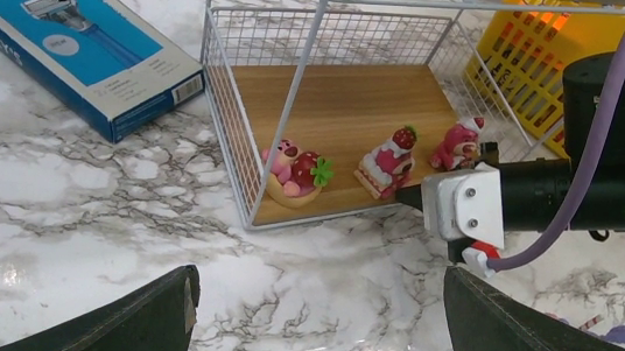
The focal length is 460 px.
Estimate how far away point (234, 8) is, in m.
0.444
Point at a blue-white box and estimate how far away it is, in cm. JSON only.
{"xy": [111, 68], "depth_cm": 41.4}
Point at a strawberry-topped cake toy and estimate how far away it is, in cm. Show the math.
Pixel: (384, 173)
Endpoints: (364, 186), (414, 146)
Apparent size = sqrt((414 - 364)^2 + (186 - 146)^2) = 64 px
Actual size ≈ 6.3 cm
Depth = focal length * actual size / apparent size = 460 * 6.3 / 64 = 45.3 cm
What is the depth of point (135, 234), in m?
0.379
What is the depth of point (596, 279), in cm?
52.9
